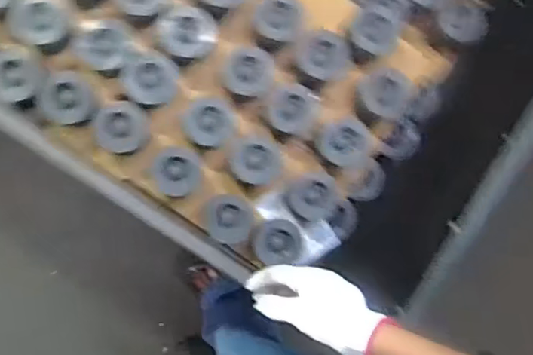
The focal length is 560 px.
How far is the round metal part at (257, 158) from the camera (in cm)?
102.5
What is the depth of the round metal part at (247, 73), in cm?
102.2
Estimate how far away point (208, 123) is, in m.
0.988
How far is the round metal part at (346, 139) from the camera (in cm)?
105.5
